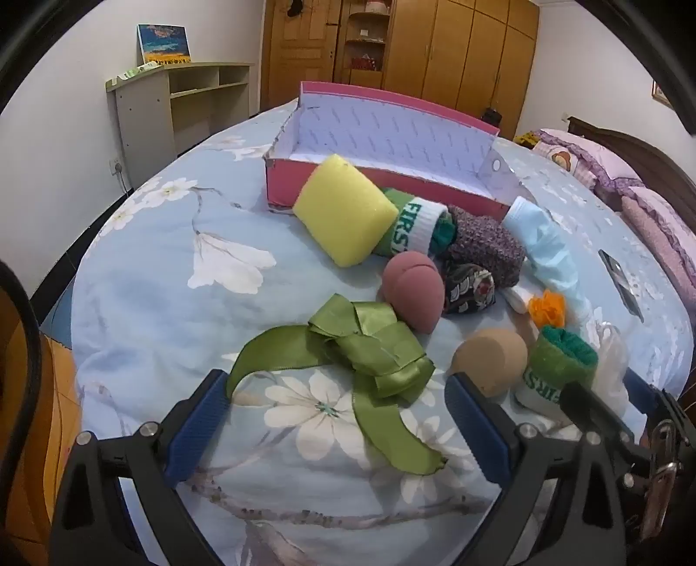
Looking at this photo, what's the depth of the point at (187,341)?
13.6 cm
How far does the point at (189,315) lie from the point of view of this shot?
14.6 cm
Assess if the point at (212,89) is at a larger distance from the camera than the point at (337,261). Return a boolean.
True
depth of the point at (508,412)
12.9 cm
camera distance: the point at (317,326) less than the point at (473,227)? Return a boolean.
True
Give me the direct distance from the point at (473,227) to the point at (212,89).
172.4 cm
